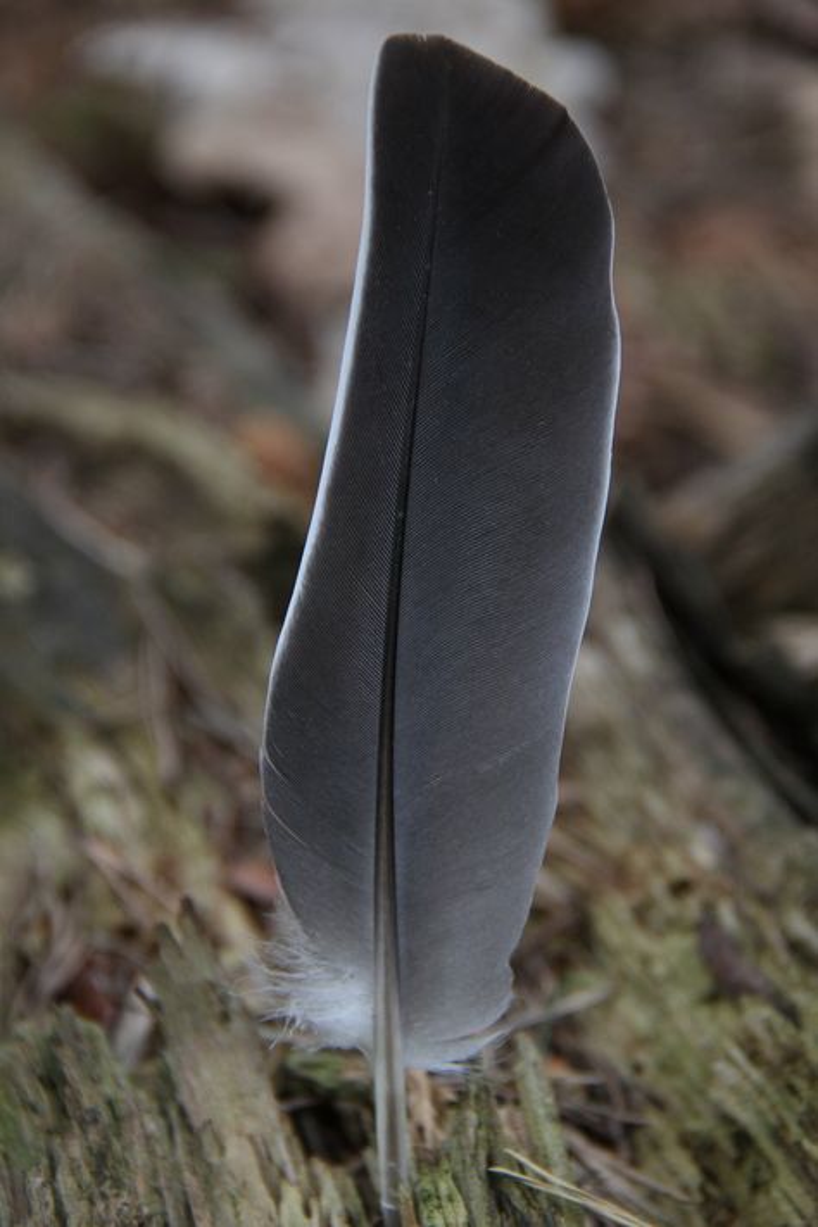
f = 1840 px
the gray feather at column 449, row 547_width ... 32 mm
